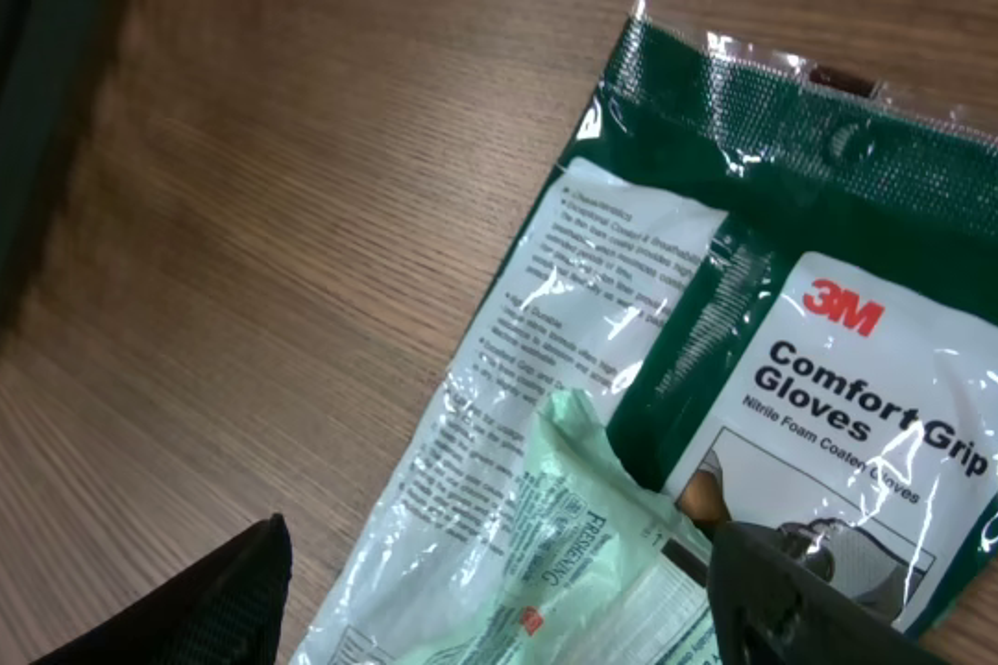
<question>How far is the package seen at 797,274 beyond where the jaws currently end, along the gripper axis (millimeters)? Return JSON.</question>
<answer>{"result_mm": 66}</answer>
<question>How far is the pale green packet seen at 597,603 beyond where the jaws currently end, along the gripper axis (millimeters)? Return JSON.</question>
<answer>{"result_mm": 18}</answer>
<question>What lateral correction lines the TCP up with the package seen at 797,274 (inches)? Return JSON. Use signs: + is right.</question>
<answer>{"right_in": 2.8}</answer>
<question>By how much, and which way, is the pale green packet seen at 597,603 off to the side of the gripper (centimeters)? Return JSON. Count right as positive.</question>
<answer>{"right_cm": 2.1}</answer>
